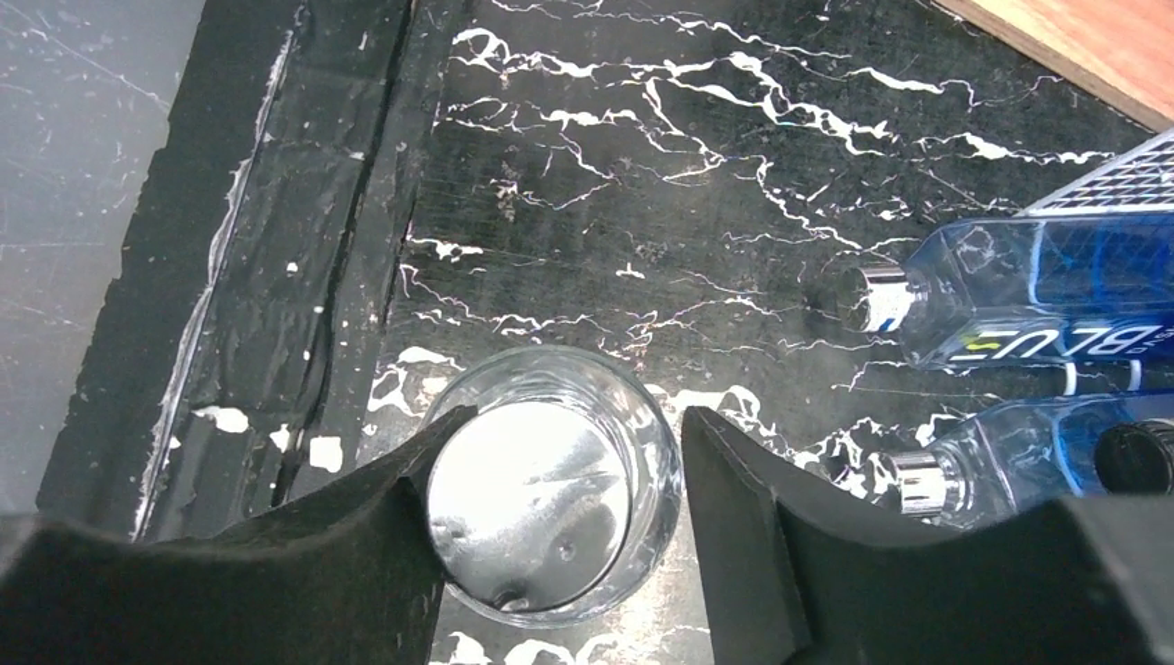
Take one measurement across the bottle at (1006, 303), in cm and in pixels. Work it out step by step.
Physical size ≈ 7.5 cm
Edges: (1003, 219), (1009, 363)
Apparent size = √((1009 − 1003)² + (363 − 219)²) = 144 px
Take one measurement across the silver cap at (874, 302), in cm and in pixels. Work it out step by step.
Physical size ≈ 3.2 cm
Edges: (874, 266), (874, 331)
Apparent size = 331 − 266 = 65 px
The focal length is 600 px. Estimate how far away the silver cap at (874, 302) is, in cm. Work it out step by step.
Depth = focal length × physical size / apparent size = 600 × 3.2 / 65 = 29.5 cm
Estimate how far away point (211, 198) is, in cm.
34.5
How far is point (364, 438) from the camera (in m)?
0.325
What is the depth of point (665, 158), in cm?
36.6
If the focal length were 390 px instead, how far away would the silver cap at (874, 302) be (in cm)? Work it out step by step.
Depth = focal length × physical size / apparent size = 390 × 3.2 / 65 = 19.2 cm
